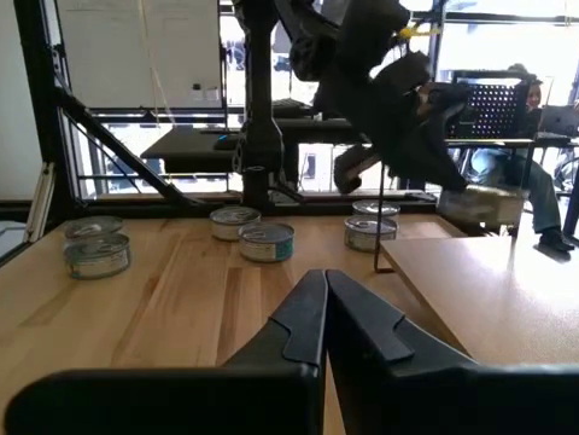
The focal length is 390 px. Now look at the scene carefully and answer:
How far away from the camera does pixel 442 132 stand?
15.84 inches

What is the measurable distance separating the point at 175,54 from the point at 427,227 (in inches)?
130.24

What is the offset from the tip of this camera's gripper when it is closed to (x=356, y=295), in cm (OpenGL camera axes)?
(0.3, 0.2, 2.2)

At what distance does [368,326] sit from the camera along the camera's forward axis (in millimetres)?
71

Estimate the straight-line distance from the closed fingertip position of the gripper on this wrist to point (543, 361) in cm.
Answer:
28.4

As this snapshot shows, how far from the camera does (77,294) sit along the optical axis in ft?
1.567

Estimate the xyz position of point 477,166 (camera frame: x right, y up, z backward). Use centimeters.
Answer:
(158.4, 43.2, -328.4)

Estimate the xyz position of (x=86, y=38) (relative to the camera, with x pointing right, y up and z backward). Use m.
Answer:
(-1.772, 1.562, -3.410)

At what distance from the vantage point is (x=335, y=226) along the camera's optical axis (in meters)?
0.722

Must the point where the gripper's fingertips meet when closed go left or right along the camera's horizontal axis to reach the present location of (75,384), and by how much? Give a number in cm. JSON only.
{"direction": "left", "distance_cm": 3.1}

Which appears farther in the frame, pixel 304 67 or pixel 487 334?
pixel 304 67

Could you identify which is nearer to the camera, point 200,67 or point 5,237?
point 5,237

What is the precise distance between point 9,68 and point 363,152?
3620mm

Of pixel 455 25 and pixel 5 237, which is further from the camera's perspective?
pixel 455 25

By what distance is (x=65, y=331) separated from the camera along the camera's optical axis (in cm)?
40.5

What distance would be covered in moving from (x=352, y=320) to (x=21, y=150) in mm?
3871

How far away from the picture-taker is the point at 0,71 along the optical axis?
302.3cm

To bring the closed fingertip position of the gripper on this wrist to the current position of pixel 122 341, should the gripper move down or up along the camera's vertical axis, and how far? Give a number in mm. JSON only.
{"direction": "down", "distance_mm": 105}

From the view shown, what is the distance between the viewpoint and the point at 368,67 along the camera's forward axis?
42.4 cm

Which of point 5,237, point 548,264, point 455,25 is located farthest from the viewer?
point 455,25

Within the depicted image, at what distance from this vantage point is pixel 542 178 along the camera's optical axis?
112.58 inches

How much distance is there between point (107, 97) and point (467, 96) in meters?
3.756

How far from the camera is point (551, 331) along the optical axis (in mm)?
338

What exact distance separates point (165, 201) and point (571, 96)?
406.3cm

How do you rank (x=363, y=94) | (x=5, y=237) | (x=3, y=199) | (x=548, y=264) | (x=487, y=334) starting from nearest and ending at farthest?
1. (x=487, y=334)
2. (x=363, y=94)
3. (x=548, y=264)
4. (x=5, y=237)
5. (x=3, y=199)

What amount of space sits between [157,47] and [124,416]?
3.867 m

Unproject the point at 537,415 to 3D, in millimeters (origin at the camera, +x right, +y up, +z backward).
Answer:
(23, -18, -35)
